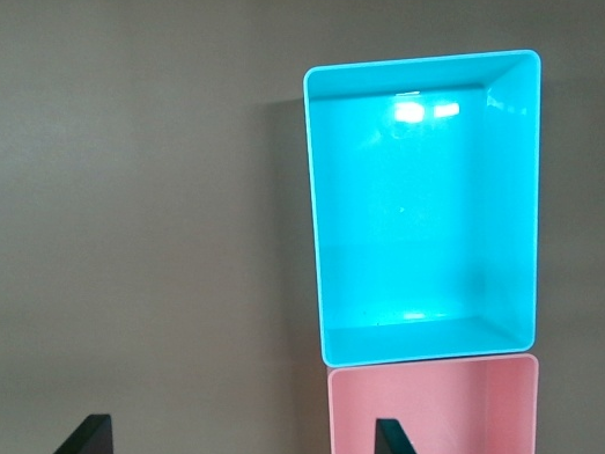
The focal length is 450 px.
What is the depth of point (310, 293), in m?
0.595
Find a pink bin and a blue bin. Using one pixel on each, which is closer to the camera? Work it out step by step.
Pink bin: at (465, 410), depth ≈ 62.7 cm
Blue bin: at (425, 144), depth ≈ 56.3 cm
Depths: 56.3 < 62.7
Closer to the camera: blue bin
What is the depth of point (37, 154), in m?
0.559
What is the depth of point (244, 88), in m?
0.549
